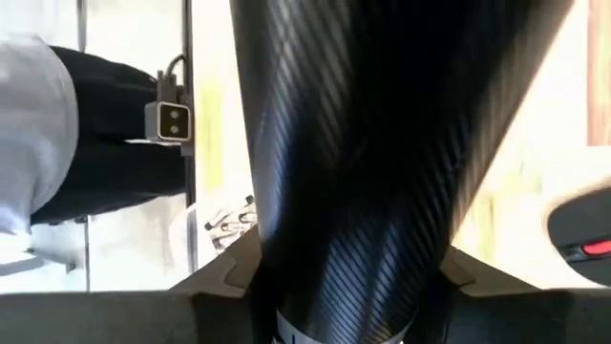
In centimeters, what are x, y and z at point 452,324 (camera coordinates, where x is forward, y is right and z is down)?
(6.0, 3.0, 3.0)

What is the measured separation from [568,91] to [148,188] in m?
1.053

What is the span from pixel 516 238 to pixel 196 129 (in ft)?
1.175

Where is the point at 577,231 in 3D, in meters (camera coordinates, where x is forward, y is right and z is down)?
(0.203, 0.183, 0.040)

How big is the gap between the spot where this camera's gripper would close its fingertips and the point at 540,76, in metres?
0.219

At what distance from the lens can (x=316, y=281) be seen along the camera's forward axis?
2.44 inches

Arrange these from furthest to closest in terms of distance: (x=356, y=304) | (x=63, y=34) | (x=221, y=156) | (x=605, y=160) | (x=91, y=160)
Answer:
1. (x=63, y=34)
2. (x=91, y=160)
3. (x=221, y=156)
4. (x=605, y=160)
5. (x=356, y=304)

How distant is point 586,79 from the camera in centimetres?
21.2

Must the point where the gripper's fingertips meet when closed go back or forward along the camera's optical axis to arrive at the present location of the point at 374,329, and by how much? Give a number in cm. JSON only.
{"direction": "back", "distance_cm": 4.1}

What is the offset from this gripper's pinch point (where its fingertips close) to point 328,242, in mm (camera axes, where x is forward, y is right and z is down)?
(-53, -6, -6)

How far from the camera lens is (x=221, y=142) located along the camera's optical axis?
378 mm

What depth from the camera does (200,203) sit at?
394 millimetres

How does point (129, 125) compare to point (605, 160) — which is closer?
point (605, 160)

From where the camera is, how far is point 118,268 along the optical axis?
1802mm

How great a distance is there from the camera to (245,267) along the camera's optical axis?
65mm

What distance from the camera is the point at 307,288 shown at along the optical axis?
64mm

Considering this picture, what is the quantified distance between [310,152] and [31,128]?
2.912 feet

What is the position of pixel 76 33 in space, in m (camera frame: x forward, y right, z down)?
(1.975, -1.448, -0.891)

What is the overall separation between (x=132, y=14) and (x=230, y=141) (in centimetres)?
189.8

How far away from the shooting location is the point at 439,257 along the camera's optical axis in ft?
0.206

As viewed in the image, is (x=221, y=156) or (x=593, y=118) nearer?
(x=593, y=118)

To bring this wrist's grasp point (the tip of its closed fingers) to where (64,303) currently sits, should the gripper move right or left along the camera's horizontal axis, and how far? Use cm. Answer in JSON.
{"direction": "left", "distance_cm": 3.7}

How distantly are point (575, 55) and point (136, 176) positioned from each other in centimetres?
101.9

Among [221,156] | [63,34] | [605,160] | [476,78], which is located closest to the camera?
[476,78]

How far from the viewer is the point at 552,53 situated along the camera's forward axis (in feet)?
0.724

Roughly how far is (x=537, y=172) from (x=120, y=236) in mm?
2030

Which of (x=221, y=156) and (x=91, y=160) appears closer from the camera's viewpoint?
(x=221, y=156)
